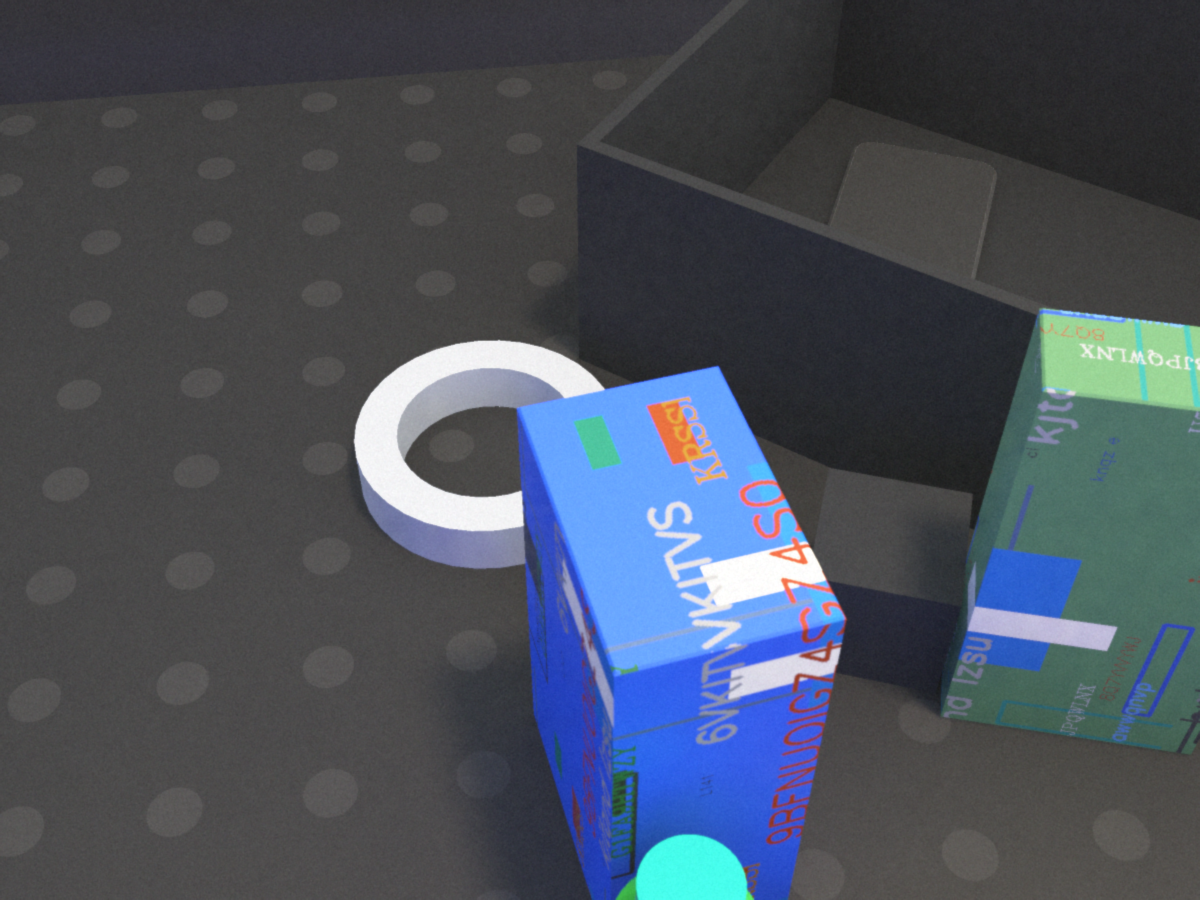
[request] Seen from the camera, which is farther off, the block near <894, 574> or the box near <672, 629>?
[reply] Probably the block.
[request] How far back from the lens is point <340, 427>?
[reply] I'd say 65.3 centimeters.
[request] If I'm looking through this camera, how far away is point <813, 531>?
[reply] Roughly 61.2 centimeters from the viewpoint.
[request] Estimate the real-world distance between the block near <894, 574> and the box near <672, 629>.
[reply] 17.5 centimeters
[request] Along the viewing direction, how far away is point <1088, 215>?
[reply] Somewhere near 75.3 centimeters.
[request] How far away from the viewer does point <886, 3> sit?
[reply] Close to 76.9 centimeters.
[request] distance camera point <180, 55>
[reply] 91.6 centimeters.
